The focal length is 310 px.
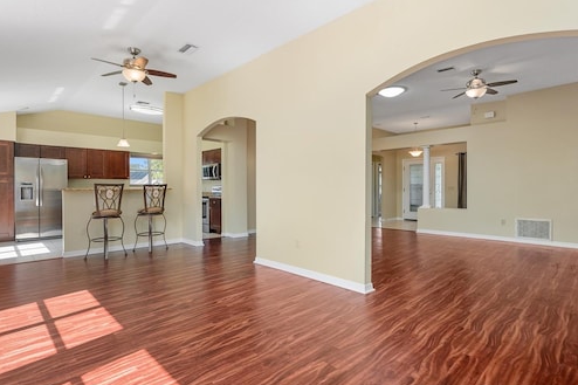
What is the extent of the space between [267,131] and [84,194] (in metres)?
3.44

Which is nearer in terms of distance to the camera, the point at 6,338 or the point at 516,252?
the point at 6,338

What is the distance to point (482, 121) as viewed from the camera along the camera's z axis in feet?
24.2

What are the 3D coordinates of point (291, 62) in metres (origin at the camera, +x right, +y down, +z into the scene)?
(0.03, -1.79, 4.29)

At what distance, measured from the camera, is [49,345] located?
2.27 m

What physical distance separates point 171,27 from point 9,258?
15.2ft

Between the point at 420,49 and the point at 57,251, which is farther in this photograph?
the point at 57,251

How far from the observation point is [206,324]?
2.64m

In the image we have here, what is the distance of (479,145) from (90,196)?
8238mm

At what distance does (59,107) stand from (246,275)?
6.53m

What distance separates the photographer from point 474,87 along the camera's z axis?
5.15 m

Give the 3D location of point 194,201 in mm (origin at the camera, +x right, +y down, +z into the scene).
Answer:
(-1943, 189, 6352)

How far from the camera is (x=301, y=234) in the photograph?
4.25m

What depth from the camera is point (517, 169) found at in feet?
22.5

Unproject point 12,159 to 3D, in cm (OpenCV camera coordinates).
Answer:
(-596, -71, 653)

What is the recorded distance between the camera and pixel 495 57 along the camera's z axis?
465 cm

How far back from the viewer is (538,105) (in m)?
6.53

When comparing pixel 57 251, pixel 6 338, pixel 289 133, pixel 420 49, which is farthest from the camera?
pixel 57 251

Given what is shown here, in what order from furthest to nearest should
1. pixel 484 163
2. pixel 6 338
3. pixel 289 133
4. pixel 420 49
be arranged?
pixel 484 163, pixel 289 133, pixel 420 49, pixel 6 338

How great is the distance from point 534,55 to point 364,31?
297 cm

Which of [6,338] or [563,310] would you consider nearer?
[6,338]

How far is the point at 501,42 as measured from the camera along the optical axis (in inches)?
105

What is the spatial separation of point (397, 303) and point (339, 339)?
104cm
